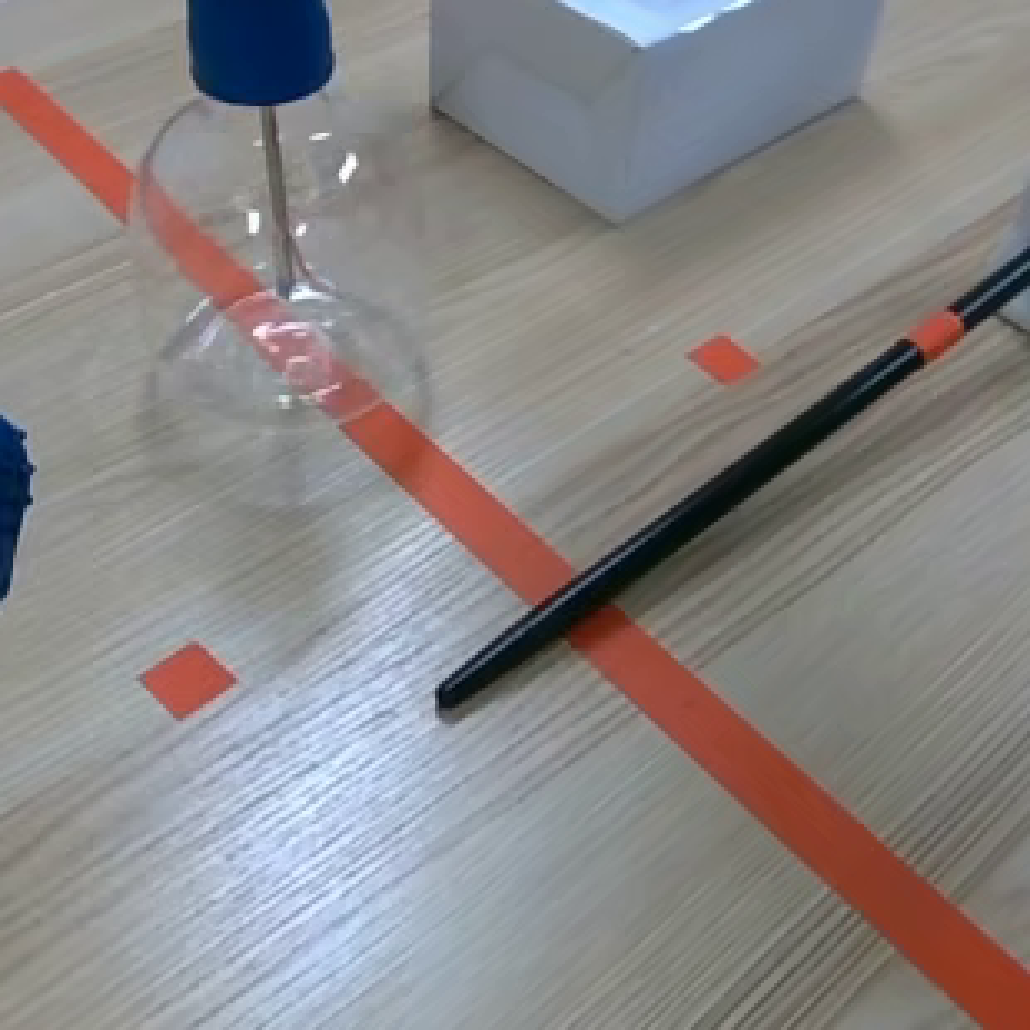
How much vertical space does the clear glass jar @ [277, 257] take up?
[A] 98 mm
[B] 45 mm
[A] 98 mm
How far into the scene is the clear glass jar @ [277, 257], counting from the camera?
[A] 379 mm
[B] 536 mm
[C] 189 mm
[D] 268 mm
[A] 379 mm
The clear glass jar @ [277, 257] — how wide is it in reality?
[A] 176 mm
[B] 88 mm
[B] 88 mm
